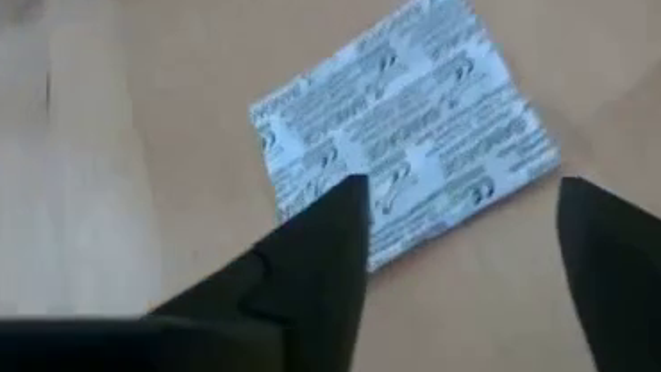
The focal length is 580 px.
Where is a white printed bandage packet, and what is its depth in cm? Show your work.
Location: (408, 115)
Endpoints: (280, 206), (506, 69)
Size in pixels = √((506 − 280)² + (206 − 69)²) = 264 px
Physical size ≈ 8.8 cm
Distance from the camera = focal length × physical size ÷ size in pixels = 580 × 8.8 ÷ 264 = 19.3 cm
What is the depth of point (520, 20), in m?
0.183
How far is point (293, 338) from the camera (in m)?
0.060
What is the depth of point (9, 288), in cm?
24.7
